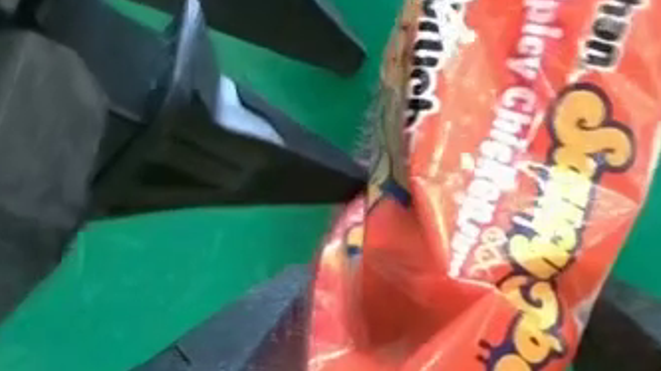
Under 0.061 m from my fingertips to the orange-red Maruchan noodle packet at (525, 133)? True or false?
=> True.
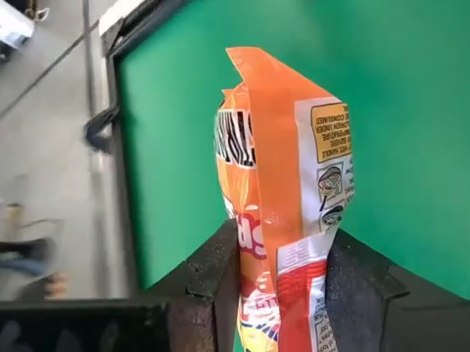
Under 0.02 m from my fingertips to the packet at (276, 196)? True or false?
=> False.
